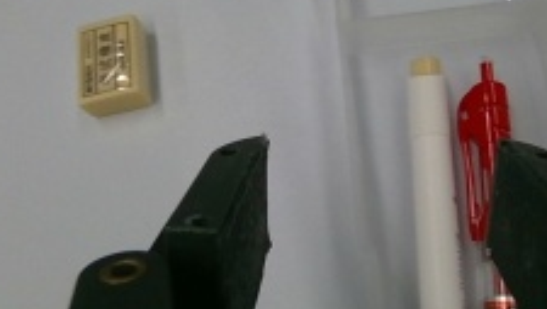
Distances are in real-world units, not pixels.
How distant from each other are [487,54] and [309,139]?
0.069 metres

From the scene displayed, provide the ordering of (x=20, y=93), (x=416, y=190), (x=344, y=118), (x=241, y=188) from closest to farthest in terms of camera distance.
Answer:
(x=241, y=188)
(x=416, y=190)
(x=344, y=118)
(x=20, y=93)

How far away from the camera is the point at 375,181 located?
17.0cm

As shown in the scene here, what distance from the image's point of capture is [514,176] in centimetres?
8.5

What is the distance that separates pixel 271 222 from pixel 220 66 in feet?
0.204

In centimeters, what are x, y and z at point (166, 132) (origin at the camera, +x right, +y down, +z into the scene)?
(-3.7, -0.8, 19.2)

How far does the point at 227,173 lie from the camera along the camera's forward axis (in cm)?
8.7

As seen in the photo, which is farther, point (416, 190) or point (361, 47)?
point (361, 47)

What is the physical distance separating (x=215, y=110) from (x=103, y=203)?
49 millimetres

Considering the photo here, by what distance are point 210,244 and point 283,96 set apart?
0.121 m

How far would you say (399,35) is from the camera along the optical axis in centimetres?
18.6

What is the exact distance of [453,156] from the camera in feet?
0.548

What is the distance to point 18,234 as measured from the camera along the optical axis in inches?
7.46

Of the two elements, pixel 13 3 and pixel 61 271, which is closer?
pixel 61 271

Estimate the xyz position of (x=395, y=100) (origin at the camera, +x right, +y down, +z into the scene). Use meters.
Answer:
(0.042, -0.018, 0.178)

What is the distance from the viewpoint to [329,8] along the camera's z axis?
0.196 metres

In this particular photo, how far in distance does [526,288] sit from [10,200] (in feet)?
0.572

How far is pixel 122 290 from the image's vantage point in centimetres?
6.7

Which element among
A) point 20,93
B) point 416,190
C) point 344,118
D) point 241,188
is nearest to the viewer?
point 241,188

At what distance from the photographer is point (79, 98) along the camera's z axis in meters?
0.189

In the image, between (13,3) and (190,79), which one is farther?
(13,3)

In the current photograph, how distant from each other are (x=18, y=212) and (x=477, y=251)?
15.5 cm

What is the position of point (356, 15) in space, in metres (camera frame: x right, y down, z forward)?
(0.031, -0.051, 0.192)
